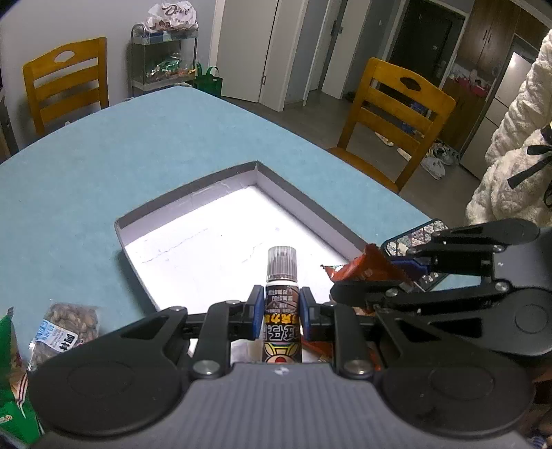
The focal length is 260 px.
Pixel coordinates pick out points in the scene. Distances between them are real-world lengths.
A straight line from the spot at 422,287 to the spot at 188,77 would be 1489 millimeters long.
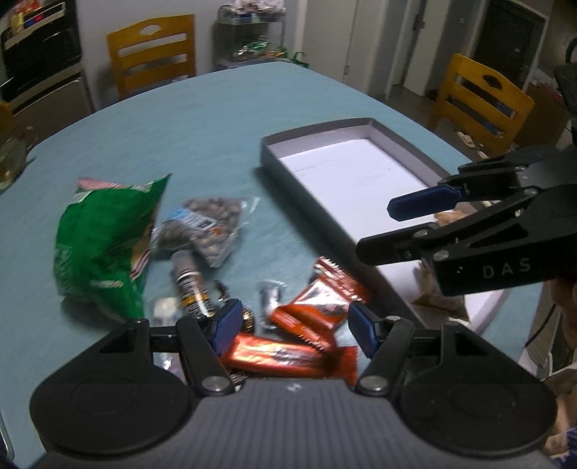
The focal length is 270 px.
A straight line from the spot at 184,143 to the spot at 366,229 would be 283 millimeters long.
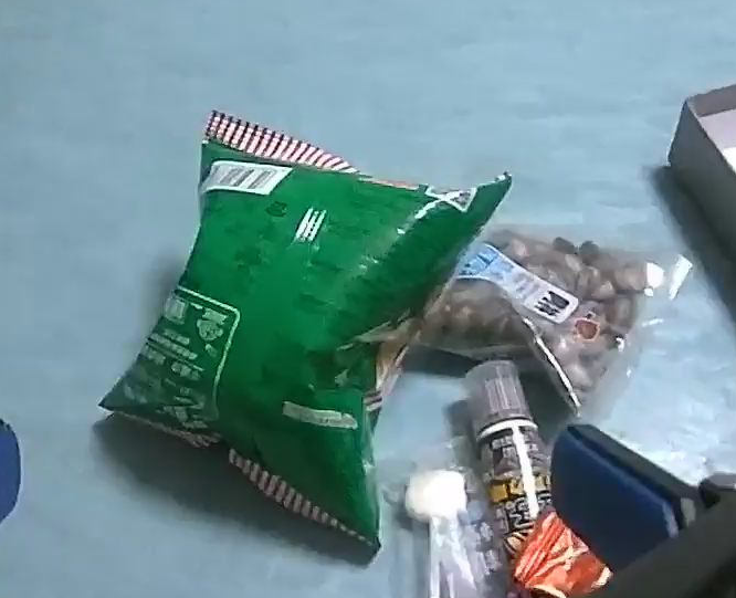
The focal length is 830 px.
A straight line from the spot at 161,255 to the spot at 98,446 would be 95 millimeters long.
